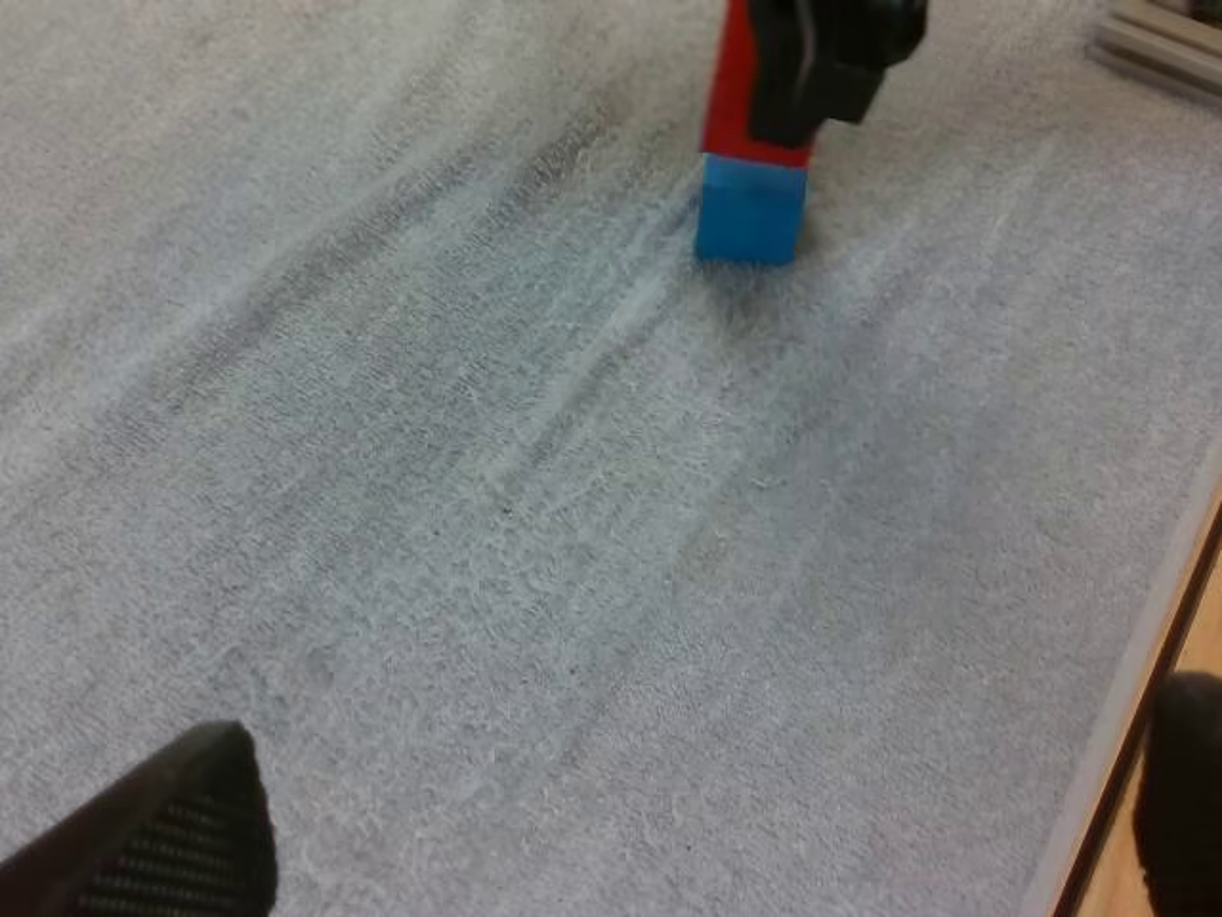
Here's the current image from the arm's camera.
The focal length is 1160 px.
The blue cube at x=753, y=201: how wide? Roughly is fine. 4 centimeters
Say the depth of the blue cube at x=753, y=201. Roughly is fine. 43 centimeters
